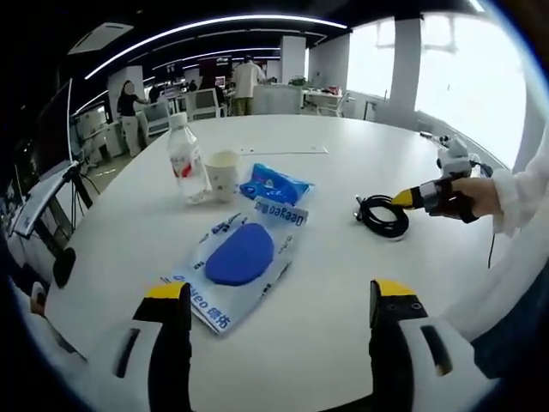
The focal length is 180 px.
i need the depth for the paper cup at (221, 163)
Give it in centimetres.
Around 30.8 centimetres.
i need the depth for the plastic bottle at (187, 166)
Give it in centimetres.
Around 28.1 centimetres.
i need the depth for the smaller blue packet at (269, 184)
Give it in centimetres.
Around 36.5 centimetres.
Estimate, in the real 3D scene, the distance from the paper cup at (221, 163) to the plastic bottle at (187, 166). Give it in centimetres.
~6.3 centimetres
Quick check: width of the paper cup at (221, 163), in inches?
Close to 2.0 inches.
